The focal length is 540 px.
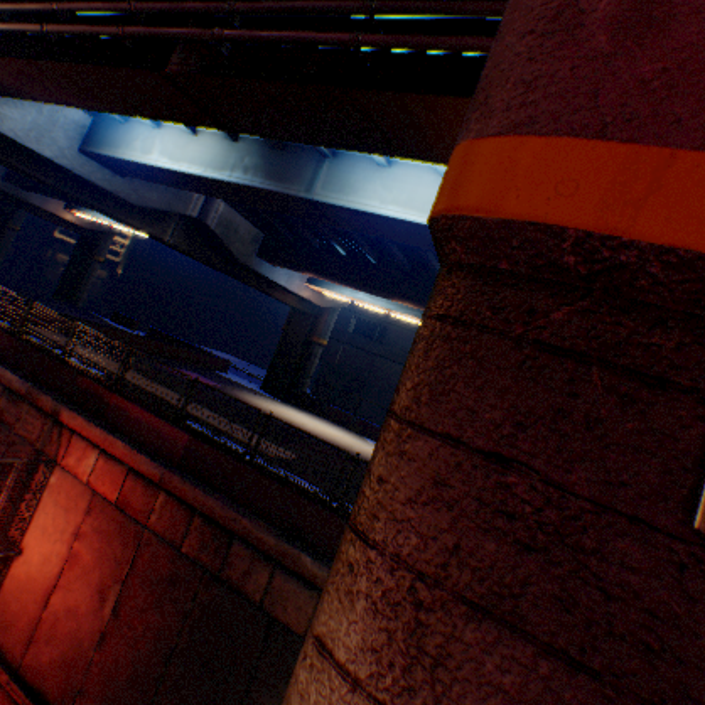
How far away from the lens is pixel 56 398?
51.5 ft

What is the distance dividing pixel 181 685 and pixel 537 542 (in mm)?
13315

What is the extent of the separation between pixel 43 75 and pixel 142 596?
40.7 ft

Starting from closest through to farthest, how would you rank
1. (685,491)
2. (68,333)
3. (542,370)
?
(685,491) → (542,370) → (68,333)

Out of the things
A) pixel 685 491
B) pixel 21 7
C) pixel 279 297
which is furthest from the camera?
pixel 279 297

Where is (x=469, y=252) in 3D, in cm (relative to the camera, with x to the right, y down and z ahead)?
(42, -37, 192)

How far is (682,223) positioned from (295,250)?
88.4 ft

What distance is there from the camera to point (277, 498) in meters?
12.5

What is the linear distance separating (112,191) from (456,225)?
2173 centimetres

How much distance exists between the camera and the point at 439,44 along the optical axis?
6509mm

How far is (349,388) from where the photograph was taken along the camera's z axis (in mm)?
53433

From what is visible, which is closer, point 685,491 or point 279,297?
point 685,491

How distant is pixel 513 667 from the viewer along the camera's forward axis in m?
1.63

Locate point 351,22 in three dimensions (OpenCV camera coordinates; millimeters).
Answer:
(-15, -5035, 7636)

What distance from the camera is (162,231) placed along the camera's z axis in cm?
2486

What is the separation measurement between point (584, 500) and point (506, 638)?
0.45m

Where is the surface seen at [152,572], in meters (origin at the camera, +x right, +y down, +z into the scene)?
(-4.67, 5.01, 13.40)

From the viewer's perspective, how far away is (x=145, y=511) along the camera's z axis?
13771 mm

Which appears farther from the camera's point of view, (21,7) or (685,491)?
(21,7)

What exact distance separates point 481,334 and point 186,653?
1320 cm

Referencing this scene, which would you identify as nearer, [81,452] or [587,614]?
[587,614]

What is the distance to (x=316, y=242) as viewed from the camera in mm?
26900

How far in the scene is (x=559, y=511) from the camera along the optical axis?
164 centimetres
